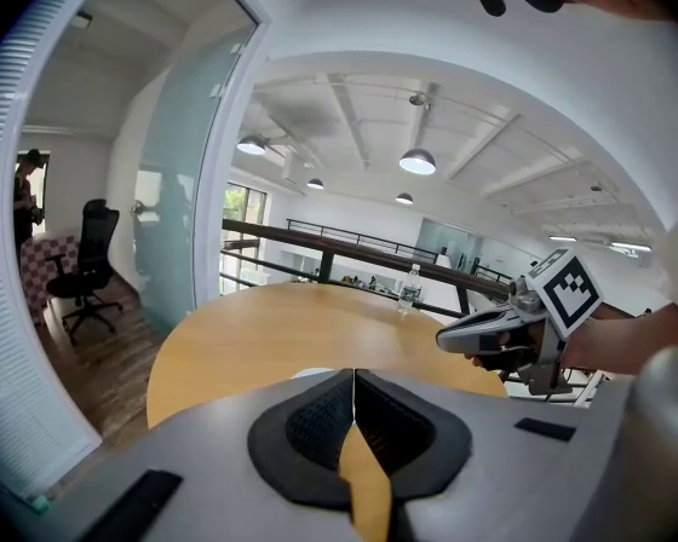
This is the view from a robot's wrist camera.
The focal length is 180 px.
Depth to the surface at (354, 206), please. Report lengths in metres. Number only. 6.20
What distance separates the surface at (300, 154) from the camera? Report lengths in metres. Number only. 3.94
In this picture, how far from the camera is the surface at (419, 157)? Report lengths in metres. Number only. 2.06
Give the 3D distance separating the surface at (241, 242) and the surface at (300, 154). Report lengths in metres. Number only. 3.39
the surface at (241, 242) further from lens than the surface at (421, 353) Yes
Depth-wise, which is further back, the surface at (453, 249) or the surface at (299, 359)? surface at (453, 249)
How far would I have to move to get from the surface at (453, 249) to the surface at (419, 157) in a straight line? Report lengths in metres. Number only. 5.15
